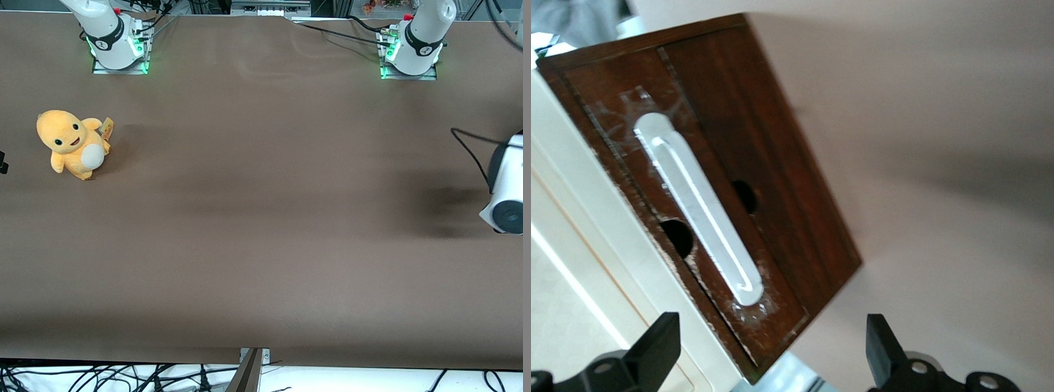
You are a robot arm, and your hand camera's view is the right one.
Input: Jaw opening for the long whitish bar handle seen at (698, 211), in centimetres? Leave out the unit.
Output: 3.4
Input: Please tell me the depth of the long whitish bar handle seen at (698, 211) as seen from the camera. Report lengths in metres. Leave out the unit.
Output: 0.302
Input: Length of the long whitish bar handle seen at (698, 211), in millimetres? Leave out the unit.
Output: 216
